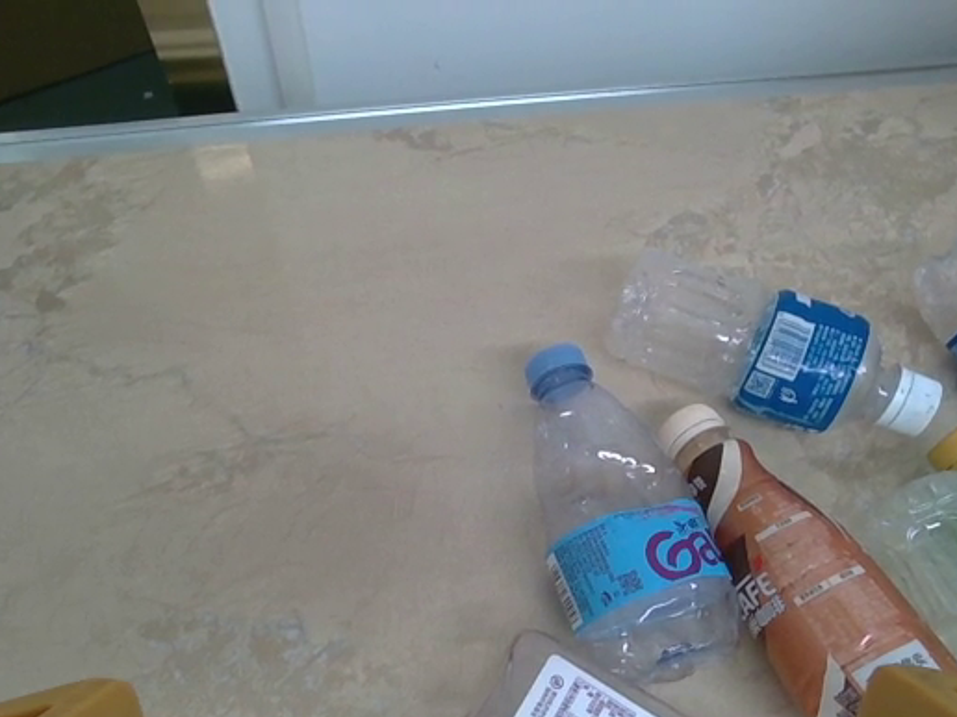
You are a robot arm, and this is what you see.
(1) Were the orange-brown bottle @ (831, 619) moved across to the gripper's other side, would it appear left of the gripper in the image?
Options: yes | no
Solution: yes
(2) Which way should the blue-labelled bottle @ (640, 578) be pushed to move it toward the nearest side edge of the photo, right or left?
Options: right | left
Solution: right
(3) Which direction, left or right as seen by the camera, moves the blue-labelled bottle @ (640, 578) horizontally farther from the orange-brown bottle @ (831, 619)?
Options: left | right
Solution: left
